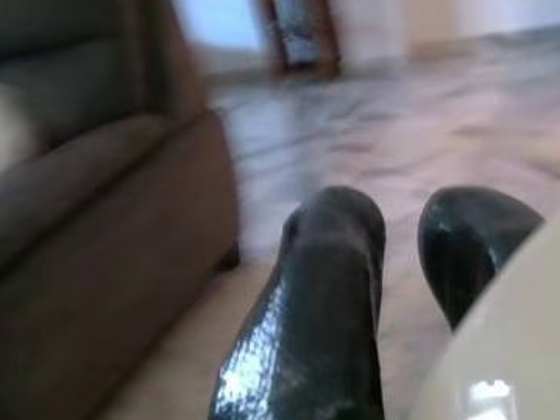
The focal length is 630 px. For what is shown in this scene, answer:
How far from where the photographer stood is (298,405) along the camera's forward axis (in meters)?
0.101

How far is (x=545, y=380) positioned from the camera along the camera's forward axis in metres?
0.070

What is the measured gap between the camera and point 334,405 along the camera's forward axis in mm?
103

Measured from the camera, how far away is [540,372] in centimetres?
7.1
